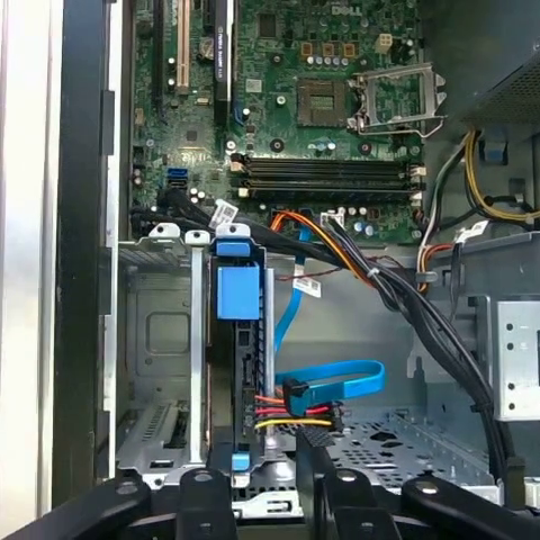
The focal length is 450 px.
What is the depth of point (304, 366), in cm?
38.3
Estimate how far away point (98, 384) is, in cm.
20.5
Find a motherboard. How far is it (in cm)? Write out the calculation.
Pixel: (284, 104)
Edges: (134, 117), (425, 122)
Span in pixels = √((425 − 134)² + (122 − 117)²) = 291 px
True span ≈ 23.8 cm
Distance = focal length × true span ÷ span in pixels = 450 × 23.8 ÷ 291 = 36.8 cm
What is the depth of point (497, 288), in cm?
28.0
